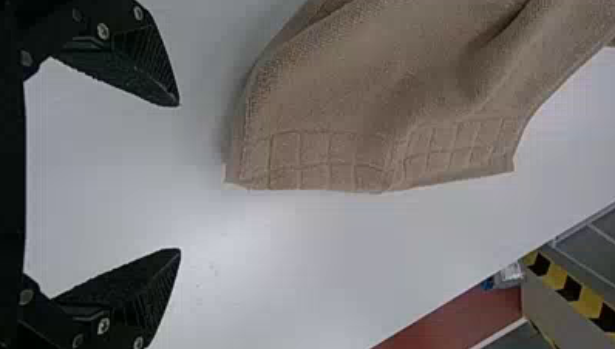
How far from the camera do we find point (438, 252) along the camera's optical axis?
1.449ft

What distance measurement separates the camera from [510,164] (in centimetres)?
39.2

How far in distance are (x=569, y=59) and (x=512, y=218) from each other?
0.692 feet

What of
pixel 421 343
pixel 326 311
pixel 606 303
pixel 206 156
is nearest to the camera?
pixel 206 156

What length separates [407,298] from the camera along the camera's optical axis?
468mm

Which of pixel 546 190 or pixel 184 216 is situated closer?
pixel 184 216

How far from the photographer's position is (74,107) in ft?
0.845

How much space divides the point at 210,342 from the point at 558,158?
1.594 ft

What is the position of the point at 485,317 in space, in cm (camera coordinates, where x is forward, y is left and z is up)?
(235.7, -126.4, -101.4)

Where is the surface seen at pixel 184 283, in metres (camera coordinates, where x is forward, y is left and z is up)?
(0.337, 0.124, -0.110)

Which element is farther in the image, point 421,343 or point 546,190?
point 421,343

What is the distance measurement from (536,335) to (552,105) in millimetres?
3294

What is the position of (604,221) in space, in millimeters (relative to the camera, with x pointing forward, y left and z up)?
(1980, -1766, -281)

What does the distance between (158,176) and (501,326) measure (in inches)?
117.17

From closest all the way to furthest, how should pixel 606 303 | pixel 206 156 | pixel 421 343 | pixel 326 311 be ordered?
pixel 206 156, pixel 326 311, pixel 606 303, pixel 421 343

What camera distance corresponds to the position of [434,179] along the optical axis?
1.237 ft

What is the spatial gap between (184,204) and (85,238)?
9.2 cm

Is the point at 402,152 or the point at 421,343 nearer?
the point at 402,152

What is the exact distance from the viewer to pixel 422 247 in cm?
42.8

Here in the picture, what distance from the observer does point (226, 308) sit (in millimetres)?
370

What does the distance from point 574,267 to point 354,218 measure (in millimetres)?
2113

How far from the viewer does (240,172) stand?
0.991 ft

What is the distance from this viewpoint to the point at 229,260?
34.2 cm
